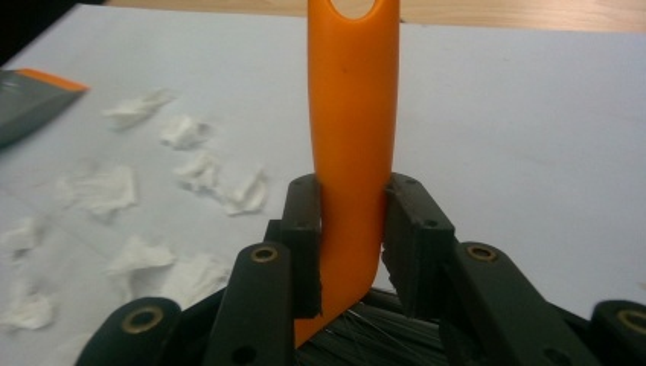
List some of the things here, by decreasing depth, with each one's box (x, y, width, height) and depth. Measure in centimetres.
- crumpled white paper: [102, 88, 73, 42], 32.5 cm
- crumpled white paper: [160, 114, 49, 35], 30.8 cm
- crumpled white paper: [0, 218, 44, 44], 29.2 cm
- crumpled white paper: [58, 166, 79, 51], 29.1 cm
- crumpled white paper: [174, 151, 47, 41], 27.1 cm
- crumpled white paper: [215, 168, 53, 47], 24.6 cm
- crumpled white paper: [0, 281, 55, 50], 24.0 cm
- crumpled white paper: [107, 236, 68, 66], 22.7 cm
- crumpled white paper: [160, 253, 70, 57], 21.7 cm

